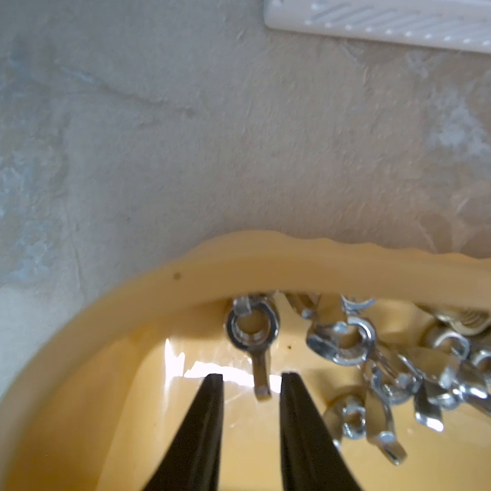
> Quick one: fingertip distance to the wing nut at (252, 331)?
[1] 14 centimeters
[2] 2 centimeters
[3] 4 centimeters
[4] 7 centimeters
[2]
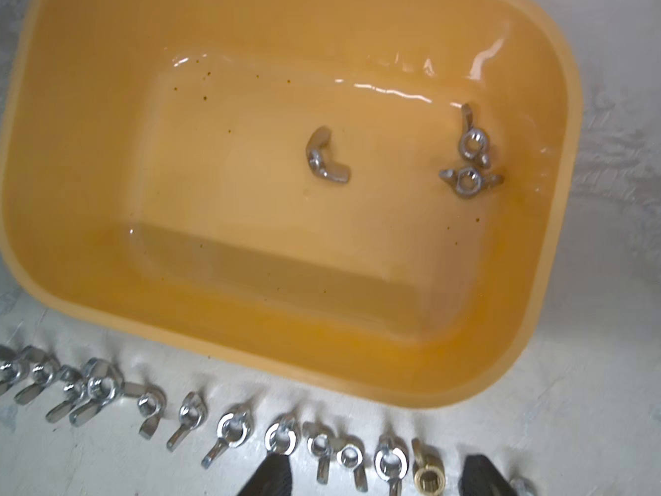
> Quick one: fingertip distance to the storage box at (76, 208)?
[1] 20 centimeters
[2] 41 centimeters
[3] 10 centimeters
[1]
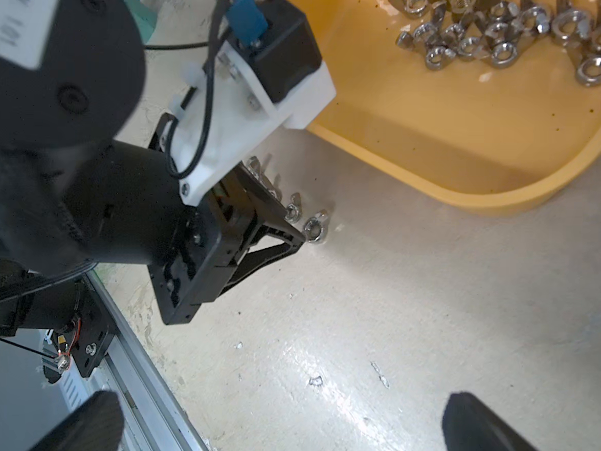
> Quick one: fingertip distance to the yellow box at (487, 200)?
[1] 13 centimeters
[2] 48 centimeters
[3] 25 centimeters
[1]
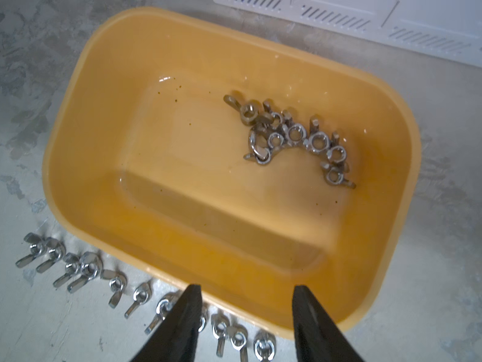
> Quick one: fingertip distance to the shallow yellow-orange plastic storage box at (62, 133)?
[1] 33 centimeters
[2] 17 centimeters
[2]
